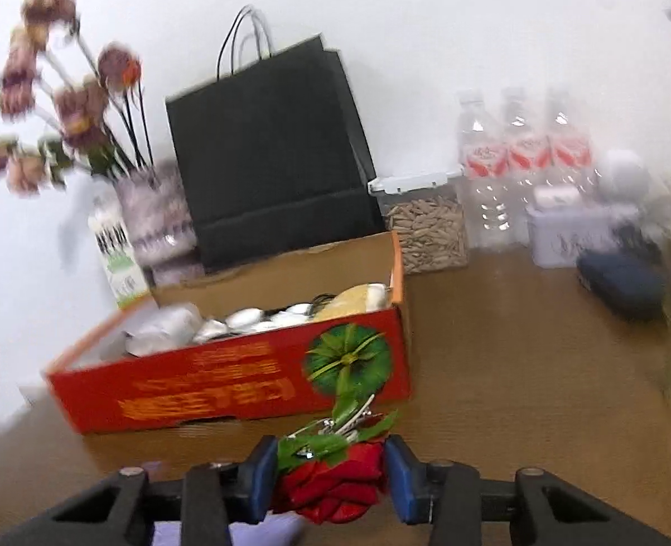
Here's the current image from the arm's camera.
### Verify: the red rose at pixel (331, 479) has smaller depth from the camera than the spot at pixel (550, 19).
yes

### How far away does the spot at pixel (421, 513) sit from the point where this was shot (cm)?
8.4 centimeters

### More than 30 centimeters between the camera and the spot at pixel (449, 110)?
yes

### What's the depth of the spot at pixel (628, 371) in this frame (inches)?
8.9 inches

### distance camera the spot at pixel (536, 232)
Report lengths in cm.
44.3 centimeters

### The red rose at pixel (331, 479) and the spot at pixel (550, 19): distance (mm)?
615 millimeters

